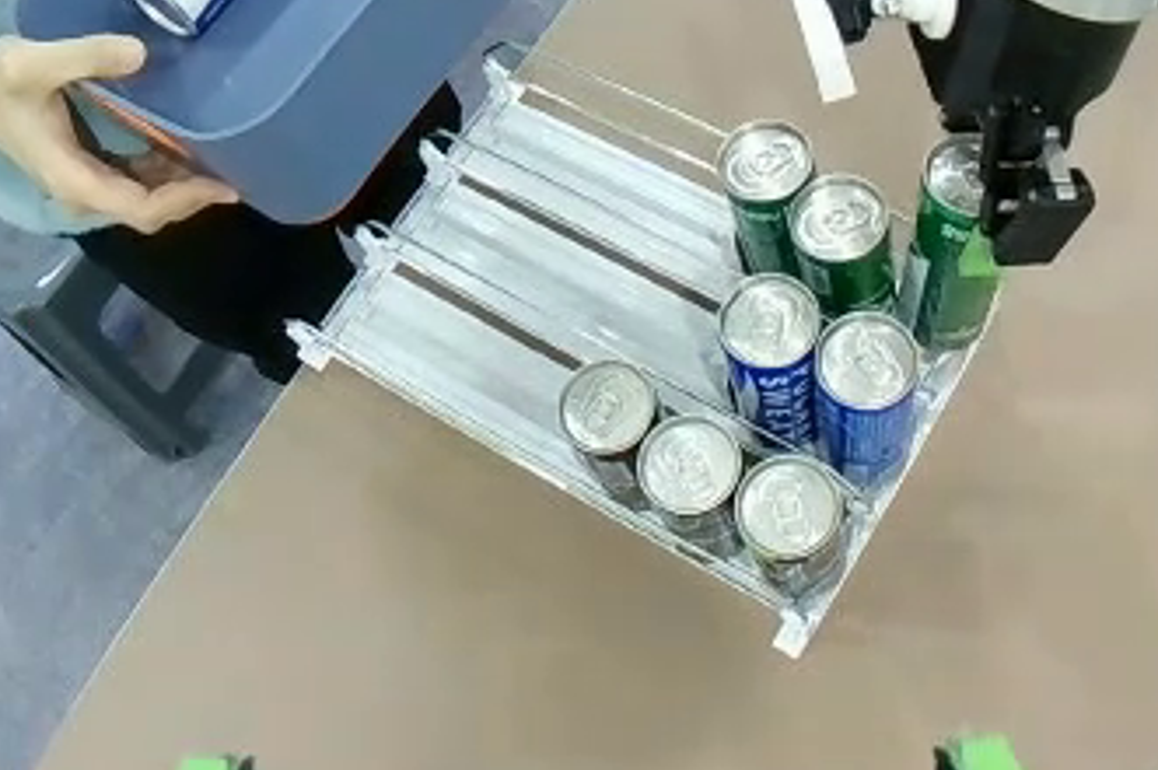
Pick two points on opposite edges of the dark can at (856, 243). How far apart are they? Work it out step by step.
Actual size ≈ 4.8 cm
Endpoints: (796, 249), (890, 241)
Size in pixels = √((890 - 796)² + (249 - 241)²) = 94 px
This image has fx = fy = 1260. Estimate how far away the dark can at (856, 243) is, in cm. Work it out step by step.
Depth = focal length · actual size / size in pixels = 1260 · 4.8 / 94 = 64.3 cm
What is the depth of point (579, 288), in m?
0.80
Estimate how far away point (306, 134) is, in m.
0.57
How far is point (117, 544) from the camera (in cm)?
180.3
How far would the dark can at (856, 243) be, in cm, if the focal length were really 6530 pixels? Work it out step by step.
Depth = focal length · actual size / size in pixels = 6530 · 4.8 / 94 = 333.4 cm
